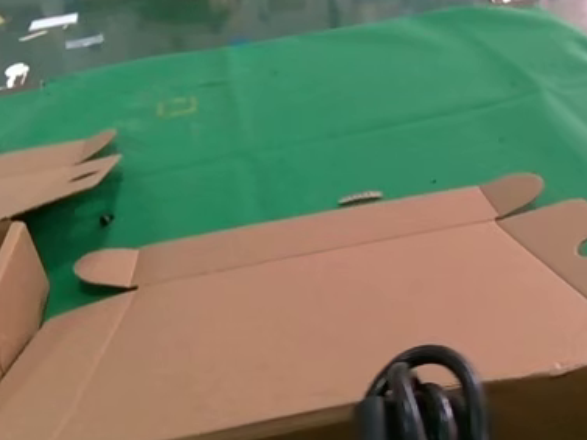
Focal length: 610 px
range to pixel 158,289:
38 cm
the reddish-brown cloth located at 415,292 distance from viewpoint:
not in view
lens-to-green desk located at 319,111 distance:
57 cm
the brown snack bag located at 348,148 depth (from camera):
not visible
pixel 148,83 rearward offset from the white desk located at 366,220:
no white desk visible
